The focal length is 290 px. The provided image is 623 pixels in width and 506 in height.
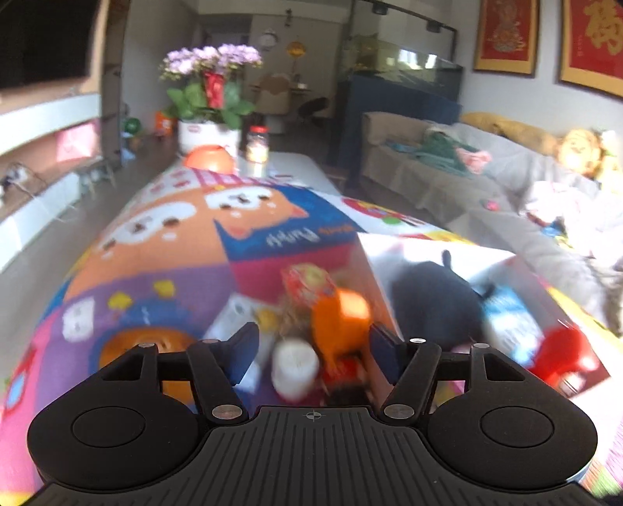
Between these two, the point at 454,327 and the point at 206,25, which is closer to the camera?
the point at 454,327

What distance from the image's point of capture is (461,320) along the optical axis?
7.84 inches

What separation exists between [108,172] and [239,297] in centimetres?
227.2

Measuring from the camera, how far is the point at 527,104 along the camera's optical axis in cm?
131.6

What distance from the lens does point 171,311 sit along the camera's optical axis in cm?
22.8

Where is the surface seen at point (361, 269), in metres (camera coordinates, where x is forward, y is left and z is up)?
(0.231, -0.038, -0.010)

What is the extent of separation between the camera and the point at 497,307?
224 mm

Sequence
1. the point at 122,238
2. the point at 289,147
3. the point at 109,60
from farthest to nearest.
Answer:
1. the point at 289,147
2. the point at 109,60
3. the point at 122,238

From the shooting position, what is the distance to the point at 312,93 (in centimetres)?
396.5

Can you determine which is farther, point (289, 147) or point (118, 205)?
point (289, 147)

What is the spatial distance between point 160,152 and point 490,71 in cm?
323.6

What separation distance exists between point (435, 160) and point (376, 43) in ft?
4.375

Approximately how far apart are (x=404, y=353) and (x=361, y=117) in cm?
214.9

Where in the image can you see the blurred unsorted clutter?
(312, 311)

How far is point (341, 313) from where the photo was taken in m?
0.174

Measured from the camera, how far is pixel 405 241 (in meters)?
0.260

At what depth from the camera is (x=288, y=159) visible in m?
1.226

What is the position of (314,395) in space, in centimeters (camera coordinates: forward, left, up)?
(18.0, -0.1, -9.3)
